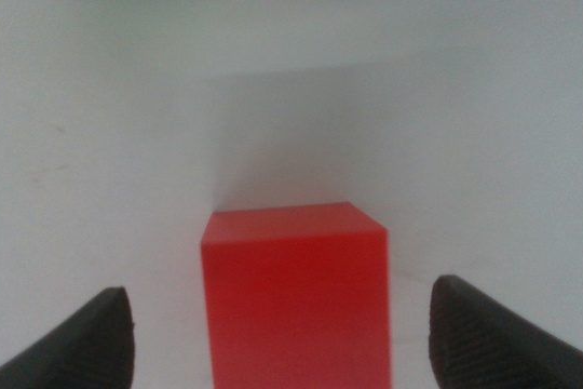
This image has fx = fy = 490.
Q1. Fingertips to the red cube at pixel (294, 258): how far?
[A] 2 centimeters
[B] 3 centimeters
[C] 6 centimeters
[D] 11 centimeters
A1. [A] 2 centimeters

